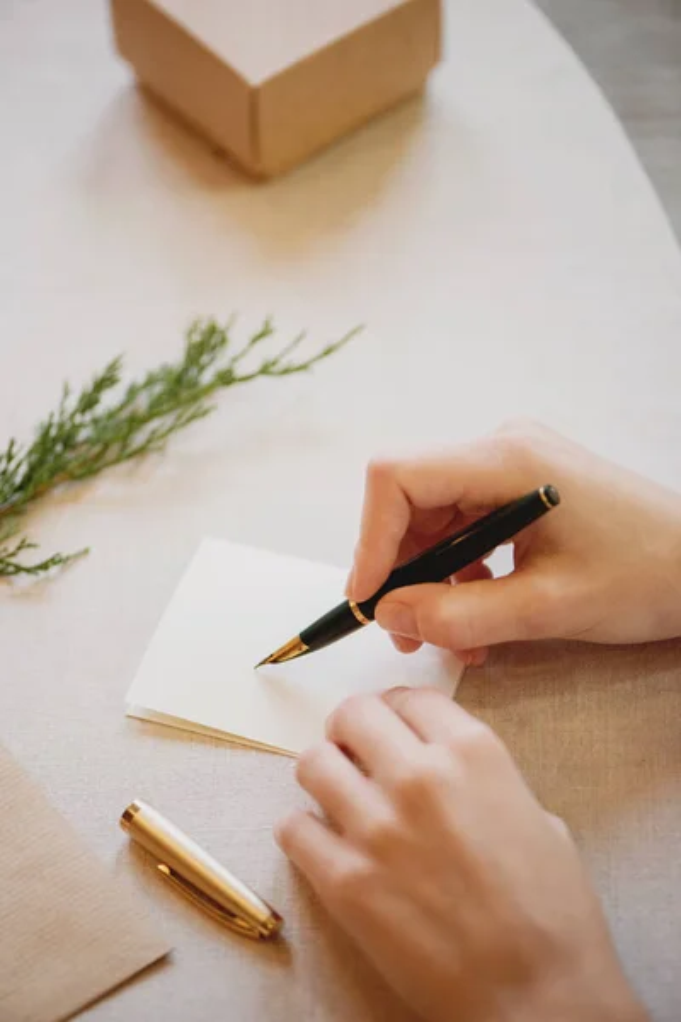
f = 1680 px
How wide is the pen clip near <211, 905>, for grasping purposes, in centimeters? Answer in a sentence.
The estimated width of the pen clip near <211, 905> is 0.4 centimeters.
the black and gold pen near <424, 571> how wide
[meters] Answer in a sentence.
Width-wise, the black and gold pen near <424, 571> comes in at 0.010 meters.
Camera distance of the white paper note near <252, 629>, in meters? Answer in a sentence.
In camera coordinates, the white paper note near <252, 629> has a depth of 0.595 meters.
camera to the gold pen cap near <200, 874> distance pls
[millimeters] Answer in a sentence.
The z-distance from the camera to the gold pen cap near <200, 874> is 536 millimeters.
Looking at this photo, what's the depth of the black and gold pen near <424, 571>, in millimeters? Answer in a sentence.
Looking through the camera, the black and gold pen near <424, 571> is about 562 millimeters away.
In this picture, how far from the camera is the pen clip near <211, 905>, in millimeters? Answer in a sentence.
From the viewpoint of this photo, the pen clip near <211, 905> is 534 millimeters away.
